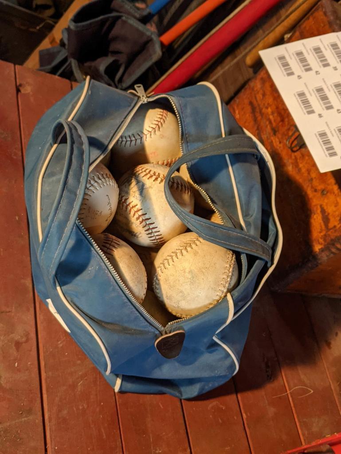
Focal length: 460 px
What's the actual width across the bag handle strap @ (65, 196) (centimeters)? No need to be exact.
about 3 centimeters
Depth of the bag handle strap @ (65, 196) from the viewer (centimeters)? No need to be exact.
about 51 centimeters
